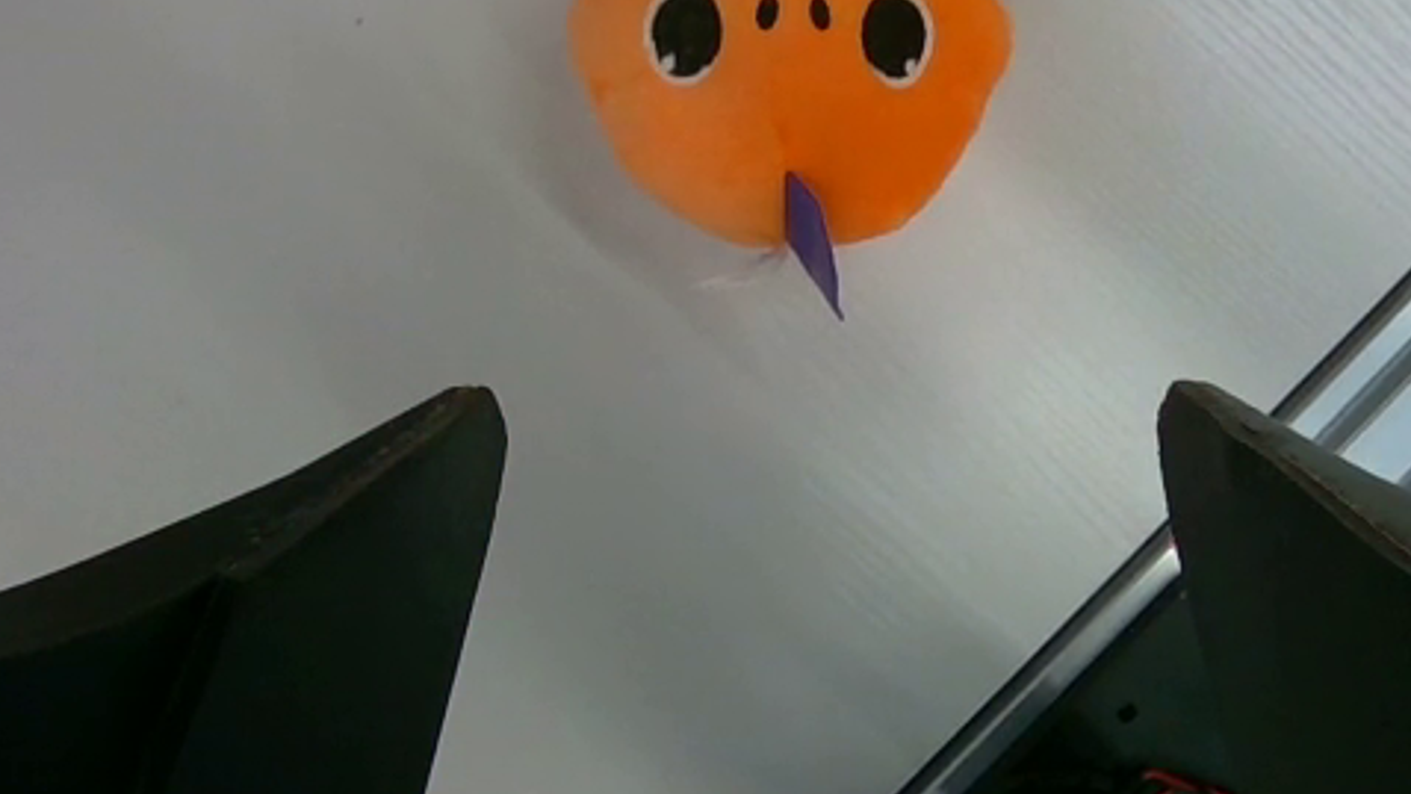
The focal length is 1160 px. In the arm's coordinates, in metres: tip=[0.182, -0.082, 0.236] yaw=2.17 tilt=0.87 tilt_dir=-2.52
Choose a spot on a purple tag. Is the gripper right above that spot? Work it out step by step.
Purple tag: at (807, 228)
Going straight down, the gripper lands at: (856, 323)
Gap right in the picture ~ -0.010 m
Gap up in the picture ~ 0.029 m
Picture right, in the arm's axes = (cos(yaw), sin(yaw)) = (cos(2.17), sin(2.17)) = (-0.564, 0.826)
Picture up, in the arm's axes = (-sin(yaw), cos(yaw)) = (-0.826, -0.564)
Move = gap right * picture right + gap up * picture up = -0.010 * (-0.564, 0.826) + 0.029 * (-0.826, -0.564) = (-0.018, -0.025) m
Goal = tip + move = (0.182, -0.082) + (-0.018, -0.025) = (0.164, -0.107) m
Distance to move = sqrt((-0.018)**2 + (-0.025)**2) = 0.031 m
Lined up (within 0.02 m)? 0.031 >= 0.02, so no
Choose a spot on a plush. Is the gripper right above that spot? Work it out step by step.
Plush: at (792, 42)
Going straight down, the gripper lands at: (856, 323)
Gap right in the picture ~ -0.013 m
Gap up in the picture ~ 0.073 m
Picture right, in the arm's axes = (cos(yaw), sin(yaw)) = (cos(2.17), sin(2.17)) = (-0.564, 0.826)
Picture up, in the arm's axes = (-sin(yaw), cos(yaw)) = (-0.826, -0.564)
Move = gap right * picture right + gap up * picture up = -0.013 * (-0.564, 0.826) + 0.073 * (-0.826, -0.564) = (-0.053, -0.052) m
Goal = tip + move = (0.182, -0.082) + (-0.053, -0.052) = (0.129, -0.134) m
Distance to move = sqrt((-0.053)**2 + (-0.052)**2) = 0.074 m
Lined up (within 0.02 m)? 0.074 >= 0.02, so no
